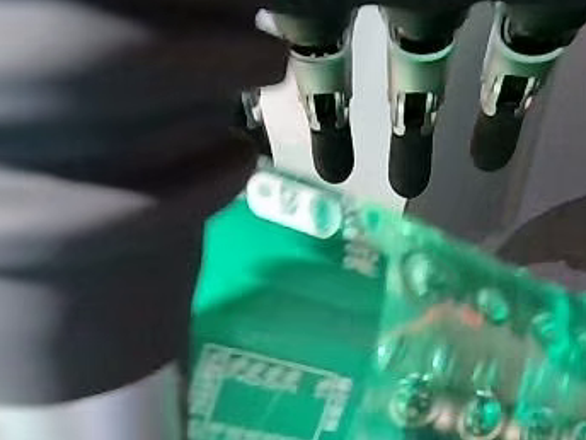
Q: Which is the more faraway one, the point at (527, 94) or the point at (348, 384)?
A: point at (527, 94)
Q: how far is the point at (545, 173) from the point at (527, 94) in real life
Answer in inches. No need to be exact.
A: 4
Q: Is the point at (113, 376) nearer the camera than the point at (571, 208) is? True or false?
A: true
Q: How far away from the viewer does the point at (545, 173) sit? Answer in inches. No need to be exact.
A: 9
